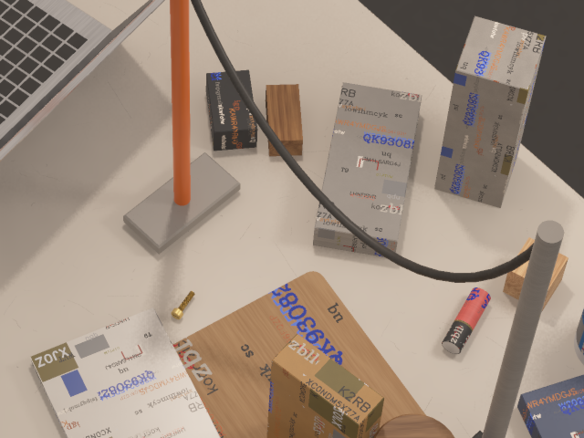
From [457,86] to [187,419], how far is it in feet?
1.354

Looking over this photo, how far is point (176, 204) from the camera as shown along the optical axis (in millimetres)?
2087

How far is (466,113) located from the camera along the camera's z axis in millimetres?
2003

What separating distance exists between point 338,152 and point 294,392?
0.349 m

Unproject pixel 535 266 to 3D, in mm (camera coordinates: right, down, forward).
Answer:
(191, 38, 1604)

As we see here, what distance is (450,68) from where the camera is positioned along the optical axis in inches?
125.55

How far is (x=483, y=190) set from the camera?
2.103m

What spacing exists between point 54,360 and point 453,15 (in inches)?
55.95

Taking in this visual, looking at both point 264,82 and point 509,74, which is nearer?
point 509,74

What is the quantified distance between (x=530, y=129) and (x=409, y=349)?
45.80 inches

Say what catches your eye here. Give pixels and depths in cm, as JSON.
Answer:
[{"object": "battery", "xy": [466, 320], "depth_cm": 202.5}]

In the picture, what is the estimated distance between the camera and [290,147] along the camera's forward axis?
213.2 cm

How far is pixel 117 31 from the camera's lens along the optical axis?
206.7 centimetres

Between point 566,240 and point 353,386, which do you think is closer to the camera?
point 353,386

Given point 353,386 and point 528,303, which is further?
point 353,386

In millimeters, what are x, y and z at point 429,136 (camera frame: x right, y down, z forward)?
(145, -87, 2166)

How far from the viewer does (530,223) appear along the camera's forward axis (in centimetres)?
211.3

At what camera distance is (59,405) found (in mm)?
1967
